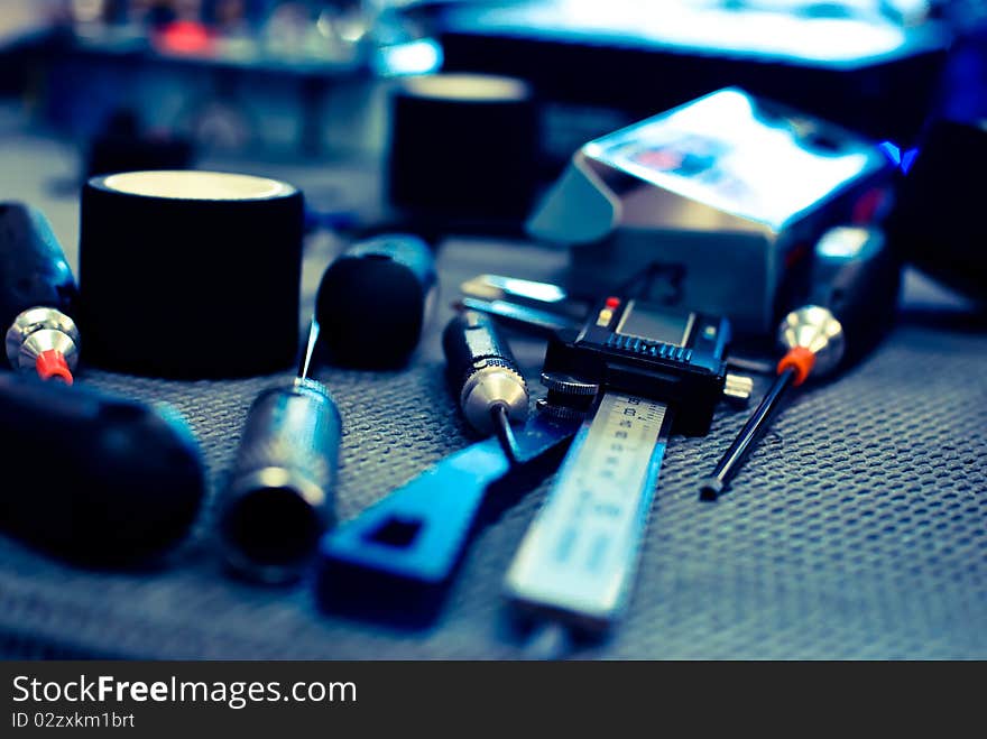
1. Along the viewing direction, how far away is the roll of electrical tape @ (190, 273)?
43.0 cm.
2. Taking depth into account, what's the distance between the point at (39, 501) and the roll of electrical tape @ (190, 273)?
10.7 cm.
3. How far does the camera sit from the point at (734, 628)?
35.3 cm.
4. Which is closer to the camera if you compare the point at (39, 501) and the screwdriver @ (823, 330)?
The point at (39, 501).
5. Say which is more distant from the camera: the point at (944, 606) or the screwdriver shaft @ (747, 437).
The screwdriver shaft @ (747, 437).
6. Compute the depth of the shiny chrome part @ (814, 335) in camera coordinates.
48.8 cm.
